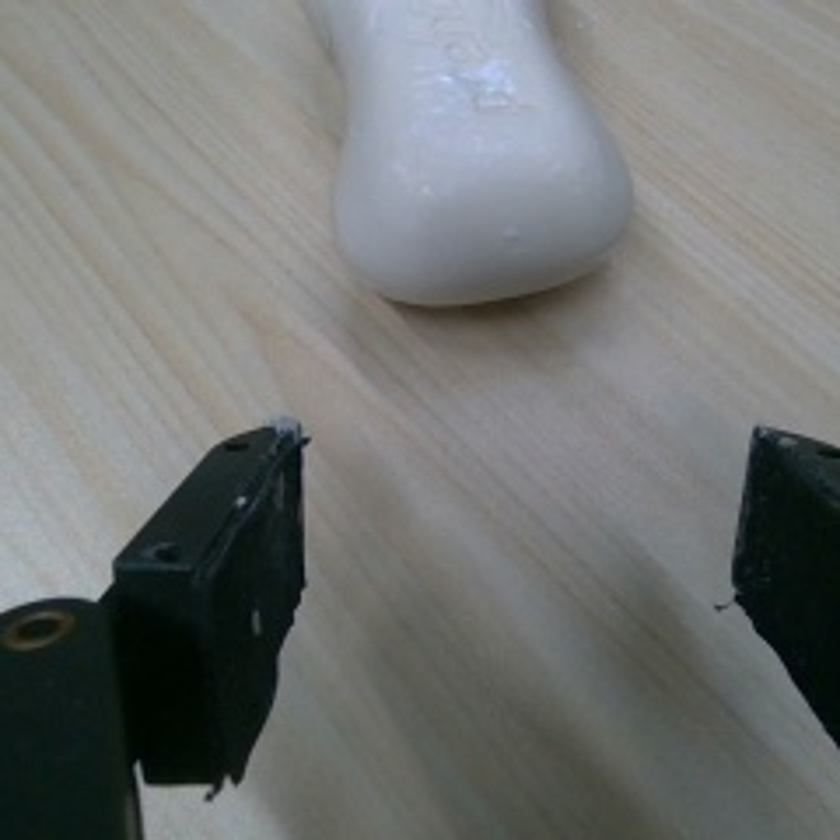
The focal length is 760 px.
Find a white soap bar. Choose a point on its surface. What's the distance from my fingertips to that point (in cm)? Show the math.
Where the fingertips would meet: pixel (506, 478), depth: about 11.2 cm
White soap bar: pixel (481, 180), depth: about 11.7 cm
Ahead = object depth - fingertip depth = 11.7 - 11.2 = 0.5 cm
Right of the fingertips: about -0.3 cm
Down from the fingertips: about -4.5 cm
Straight-line distance = sqrt(ahead^2 + right^2 + down^2) = sqrt(0.5^2 + (-0.3)^2 + (-4.5)^2) = 4.5 cm
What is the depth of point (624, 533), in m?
0.124
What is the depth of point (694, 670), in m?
0.116
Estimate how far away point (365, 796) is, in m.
0.110
